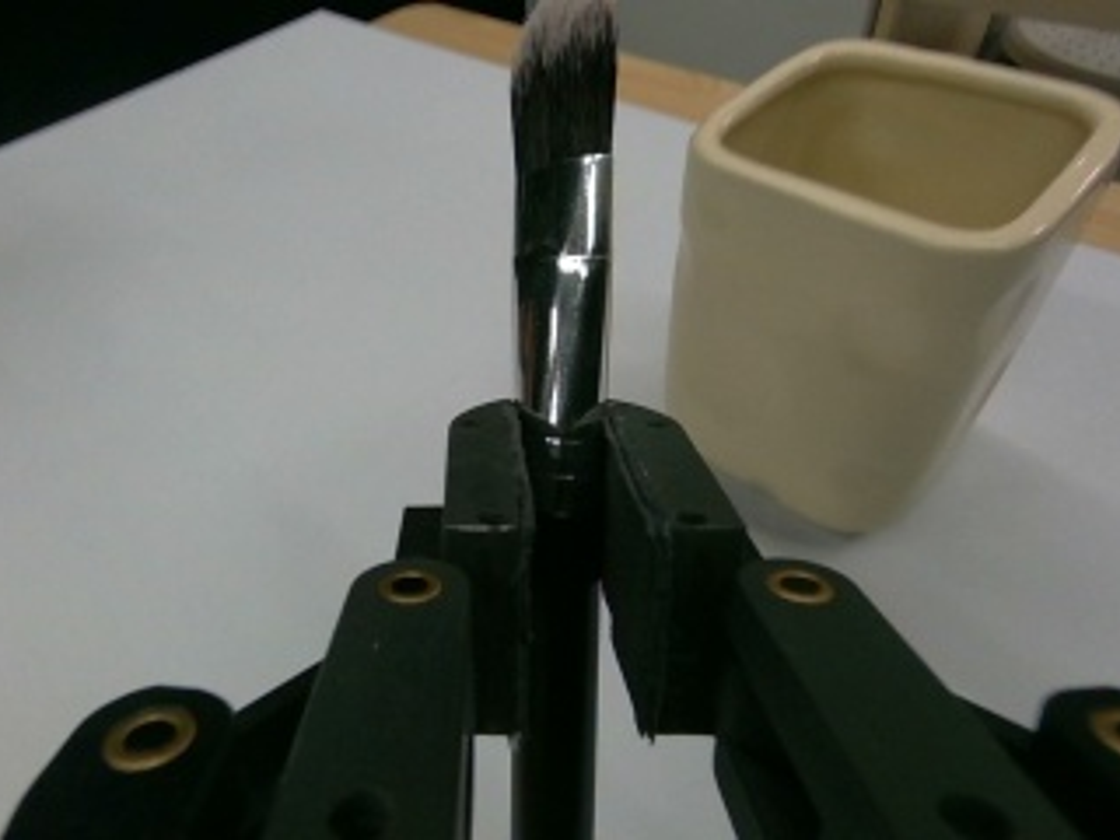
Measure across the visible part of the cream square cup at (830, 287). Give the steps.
Real span ~ 12.6 cm
Edge pixels: (730, 475), (954, 58)
Span in the image = sqrt((954 - 730)**2 + (475 - 58)**2) = 473 px
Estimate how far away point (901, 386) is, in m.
0.173
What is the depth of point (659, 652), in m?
0.072
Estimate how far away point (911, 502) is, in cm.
21.7
